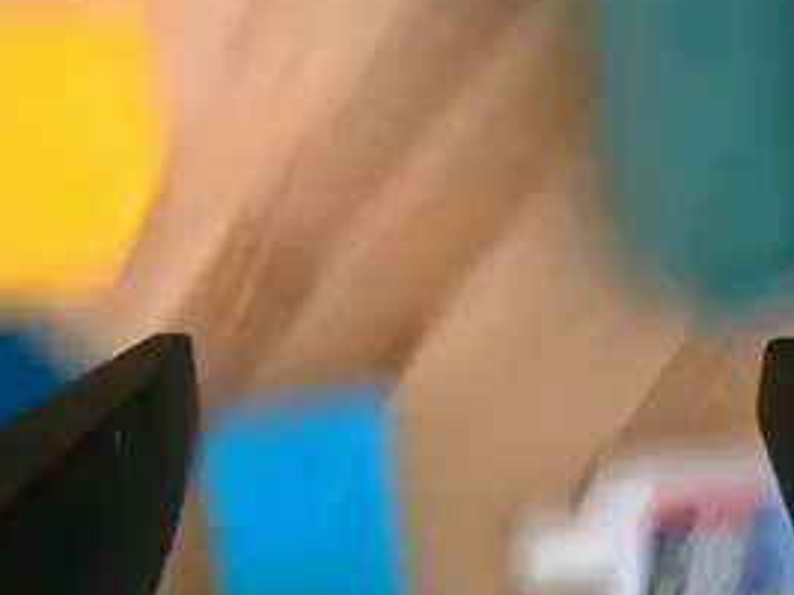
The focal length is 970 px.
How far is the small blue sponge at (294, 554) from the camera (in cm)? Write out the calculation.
Real size: about 6.5 cm
Edges: (217, 565), (402, 541)
Size in pixels = sqrt((402 - 217)^2 + (565 - 541)^2) = 187 px
Distance from the camera = focal length * real size / size in pixels = 970 * 6.5 / 187 = 33.7 cm
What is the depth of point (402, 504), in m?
0.353
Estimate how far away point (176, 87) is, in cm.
32.4
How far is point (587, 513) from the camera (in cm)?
35.1
